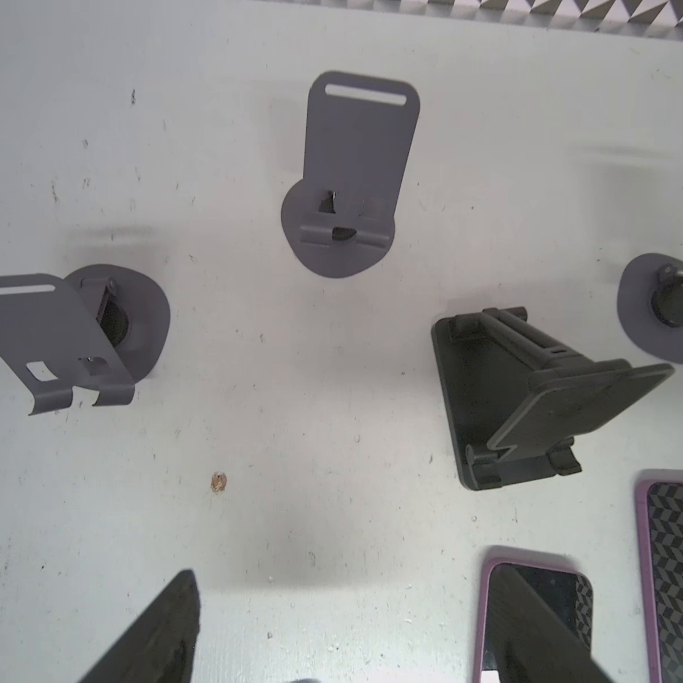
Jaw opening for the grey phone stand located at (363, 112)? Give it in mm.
approximately 58 millimetres
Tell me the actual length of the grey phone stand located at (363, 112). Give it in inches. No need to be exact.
approximately 5 inches
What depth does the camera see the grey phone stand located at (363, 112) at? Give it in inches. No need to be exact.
approximately 8 inches
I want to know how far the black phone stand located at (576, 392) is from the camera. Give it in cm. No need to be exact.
approximately 17 centimetres
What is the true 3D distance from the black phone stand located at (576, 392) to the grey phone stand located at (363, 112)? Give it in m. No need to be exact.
approximately 0.16 metres
